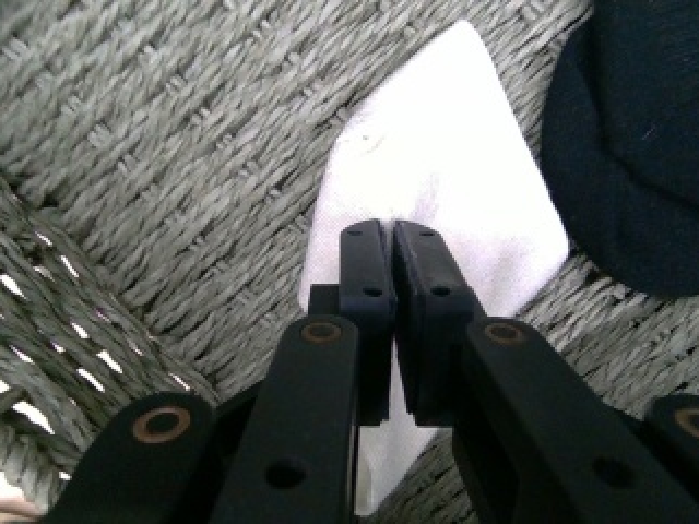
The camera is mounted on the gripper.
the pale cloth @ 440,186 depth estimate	0.11 m.
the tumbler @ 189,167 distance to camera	Tumbler not found.
